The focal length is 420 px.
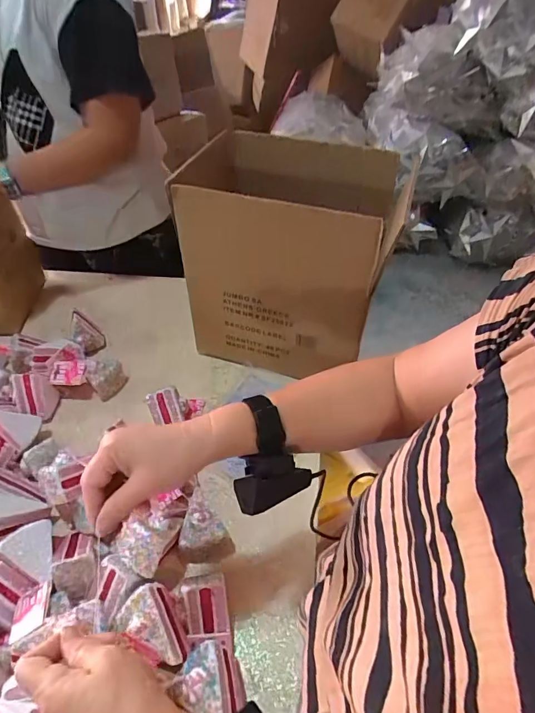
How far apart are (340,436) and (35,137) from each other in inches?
32.63

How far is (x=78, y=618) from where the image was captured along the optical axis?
1.484 ft

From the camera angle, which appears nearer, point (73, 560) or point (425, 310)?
point (73, 560)

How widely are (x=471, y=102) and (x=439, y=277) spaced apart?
2.915 feet

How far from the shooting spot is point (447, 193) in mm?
2344

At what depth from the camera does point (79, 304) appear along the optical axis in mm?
1000

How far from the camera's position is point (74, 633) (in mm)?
338

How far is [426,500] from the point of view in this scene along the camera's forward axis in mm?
247

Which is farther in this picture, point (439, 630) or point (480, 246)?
point (480, 246)

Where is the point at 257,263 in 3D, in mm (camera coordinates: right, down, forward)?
(-17, -151, 684)

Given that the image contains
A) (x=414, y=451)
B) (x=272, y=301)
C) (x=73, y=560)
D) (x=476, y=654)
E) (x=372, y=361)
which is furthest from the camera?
(x=272, y=301)

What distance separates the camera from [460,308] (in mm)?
2314

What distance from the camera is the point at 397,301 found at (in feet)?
7.155

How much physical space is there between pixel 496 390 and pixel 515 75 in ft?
8.236

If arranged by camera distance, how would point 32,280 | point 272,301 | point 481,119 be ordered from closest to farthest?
point 272,301 → point 32,280 → point 481,119

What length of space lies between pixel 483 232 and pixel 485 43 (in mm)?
895

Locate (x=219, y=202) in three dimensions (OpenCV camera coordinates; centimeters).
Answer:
(-6.9, -22.3, 61.0)

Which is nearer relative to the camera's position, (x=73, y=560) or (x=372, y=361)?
(x=372, y=361)

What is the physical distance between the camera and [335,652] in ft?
0.965

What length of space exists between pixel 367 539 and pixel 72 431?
1.934 feet

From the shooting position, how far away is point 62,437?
716mm

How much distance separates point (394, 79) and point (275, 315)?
224.0cm

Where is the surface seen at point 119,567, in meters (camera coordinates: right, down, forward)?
(-0.184, 0.262, 0.525)
